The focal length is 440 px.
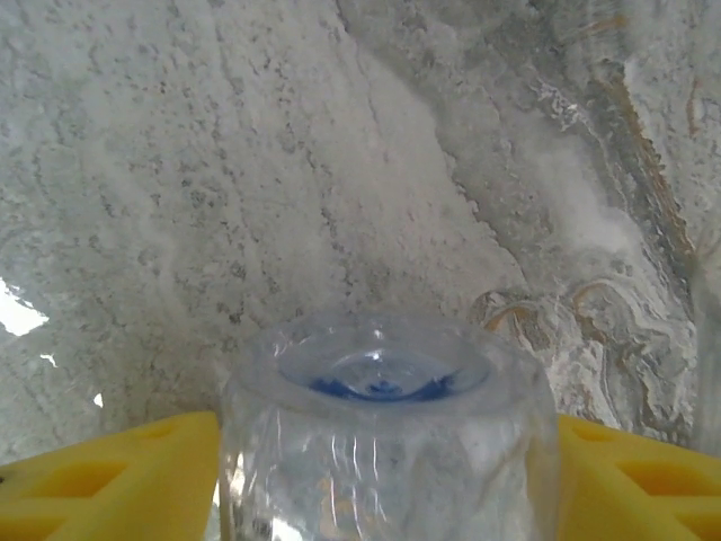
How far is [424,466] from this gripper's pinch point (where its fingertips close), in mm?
22

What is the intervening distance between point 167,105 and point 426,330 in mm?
71

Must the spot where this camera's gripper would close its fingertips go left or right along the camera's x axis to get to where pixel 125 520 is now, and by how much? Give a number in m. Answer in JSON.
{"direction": "left", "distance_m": 0.034}

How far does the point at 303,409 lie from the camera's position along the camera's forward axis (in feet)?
0.250

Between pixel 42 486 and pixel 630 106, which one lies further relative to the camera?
pixel 630 106

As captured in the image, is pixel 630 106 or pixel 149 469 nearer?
pixel 149 469

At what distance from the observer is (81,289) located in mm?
86

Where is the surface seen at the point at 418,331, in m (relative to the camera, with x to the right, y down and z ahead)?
(0.012, 0.014, 0.100)

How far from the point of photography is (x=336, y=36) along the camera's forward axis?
88 mm

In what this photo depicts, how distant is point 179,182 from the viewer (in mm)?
87

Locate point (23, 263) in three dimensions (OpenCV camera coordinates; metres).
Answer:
(-0.065, -0.002, 0.083)

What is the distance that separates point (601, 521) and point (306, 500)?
4.5 cm

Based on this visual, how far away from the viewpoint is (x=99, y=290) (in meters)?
0.087

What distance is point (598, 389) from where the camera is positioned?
12.0 cm

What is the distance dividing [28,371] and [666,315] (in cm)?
15.3

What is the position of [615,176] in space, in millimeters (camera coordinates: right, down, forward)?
(62, -24, 109)

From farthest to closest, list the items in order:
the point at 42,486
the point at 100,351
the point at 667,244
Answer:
the point at 667,244 > the point at 100,351 > the point at 42,486

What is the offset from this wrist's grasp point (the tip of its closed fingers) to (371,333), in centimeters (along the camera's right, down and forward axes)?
(0.0, -2.1, 0.4)

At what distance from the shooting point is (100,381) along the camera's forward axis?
0.295 feet

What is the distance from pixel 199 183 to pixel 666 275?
0.392ft

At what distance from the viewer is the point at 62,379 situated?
8.8 cm

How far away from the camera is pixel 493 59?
97 millimetres

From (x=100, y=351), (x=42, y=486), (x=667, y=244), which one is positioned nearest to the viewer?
(x=42, y=486)

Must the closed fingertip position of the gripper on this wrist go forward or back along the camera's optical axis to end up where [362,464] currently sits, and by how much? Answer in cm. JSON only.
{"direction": "back", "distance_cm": 2.1}

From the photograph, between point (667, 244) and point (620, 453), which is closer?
point (620, 453)

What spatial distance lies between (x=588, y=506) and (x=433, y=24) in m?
0.094

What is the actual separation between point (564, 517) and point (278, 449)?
5.1 cm
